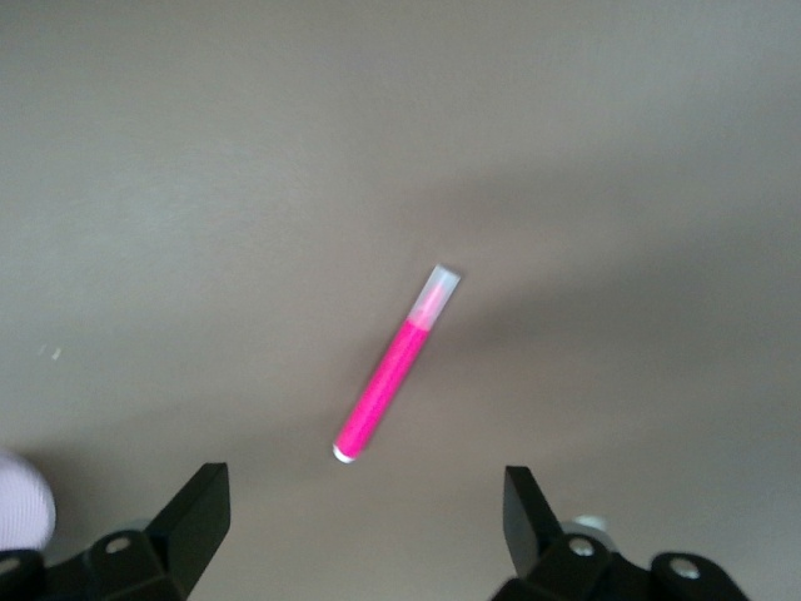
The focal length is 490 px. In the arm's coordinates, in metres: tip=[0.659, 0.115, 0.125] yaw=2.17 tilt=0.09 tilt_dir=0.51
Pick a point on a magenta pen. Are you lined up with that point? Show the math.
Magenta pen: at (407, 343)
Going straight down, the gripper lands at: (385, 358)
Error right in the picture ≈ 0.014 m
Error up in the picture ≈ 0.010 m
Picture right, in the arm's axes = (cos(yaw), sin(yaw)) = (cos(2.17), sin(2.17)) = (-0.564, 0.826)
Picture up, in the arm's axes = (-sin(yaw), cos(yaw)) = (-0.826, -0.564)
Move = error right · picture right + error up · picture up = 0.014 · (-0.564, 0.826) + 0.010 · (-0.826, -0.564) = (-0.016, 0.006) m
New position = tip + move = (0.659, 0.115) + (-0.016, 0.006) = (0.643, 0.121) m
Length of the move = √((-0.016)² + 0.006²) = 0.017 m
Lined up (within 0.02 m)? 0.017 < 0.02, so yes
